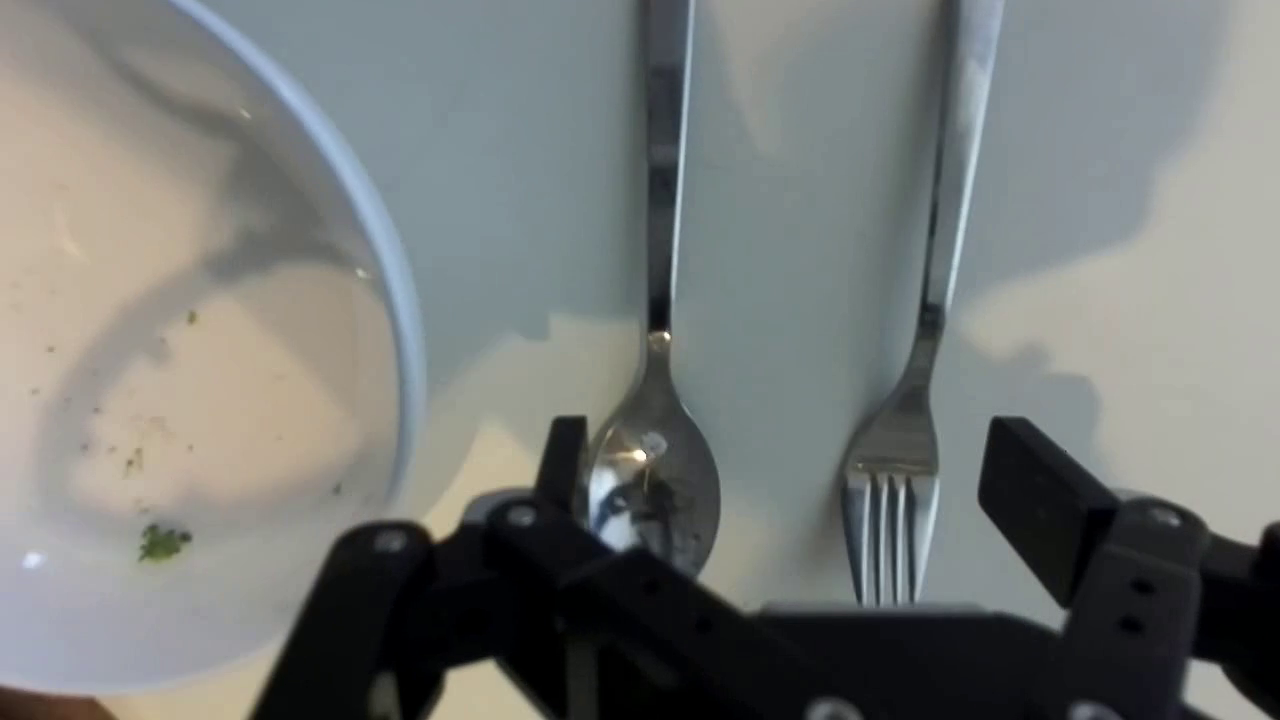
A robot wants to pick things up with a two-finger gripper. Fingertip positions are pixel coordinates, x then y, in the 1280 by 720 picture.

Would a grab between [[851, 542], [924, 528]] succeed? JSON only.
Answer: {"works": false, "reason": "too_narrow"}

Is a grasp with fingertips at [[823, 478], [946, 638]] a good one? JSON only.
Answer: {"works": false, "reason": "slips"}

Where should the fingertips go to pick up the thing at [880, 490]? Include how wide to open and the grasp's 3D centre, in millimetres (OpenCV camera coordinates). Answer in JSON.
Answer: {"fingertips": [[801, 547], [975, 523]], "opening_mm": 53, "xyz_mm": [74, 53, 226]}

